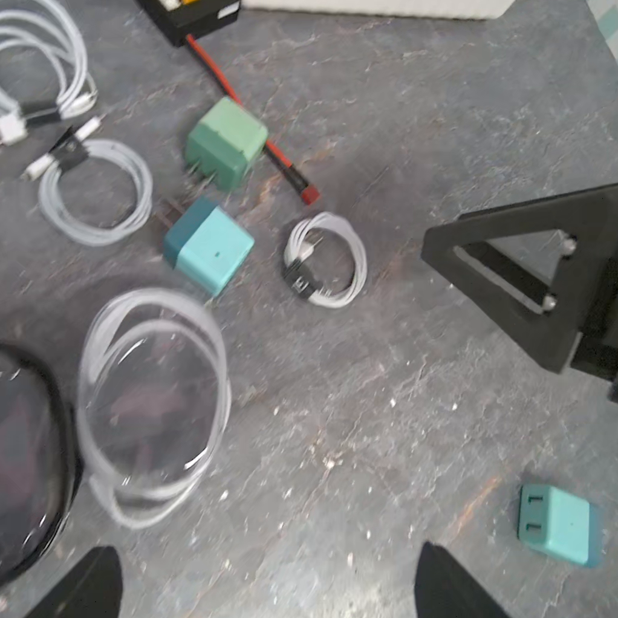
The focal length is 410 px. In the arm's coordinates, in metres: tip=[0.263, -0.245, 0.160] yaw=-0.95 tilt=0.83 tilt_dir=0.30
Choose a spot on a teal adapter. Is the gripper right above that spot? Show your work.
Teal adapter: pixel (207, 245)
Spot straight below the gripper: (179, 517)
Offset right in the image: about 0.005 m
Offset up in the image: about 0.148 m
Image right, in the arm's axes = (cos(yaw), sin(yaw)) = (cos(-0.95), sin(-0.95)) = (0.582, -0.813)
Image up, in the arm's axes = (-sin(yaw), cos(yaw)) = (0.813, 0.582)
Move = offset right * image right + offset up * image up = 0.005 * (0.582, -0.813) + 0.148 * (0.813, 0.582) = (0.123, 0.082) m
Goal = tip + move = (0.263, -0.245) + (0.123, 0.082) = (0.386, -0.163) m
Distance to move = sqrt(0.123^2 + 0.082^2) = 0.148 m
Lined up (within 0.02 m)? 0.148 >= 0.02, so no
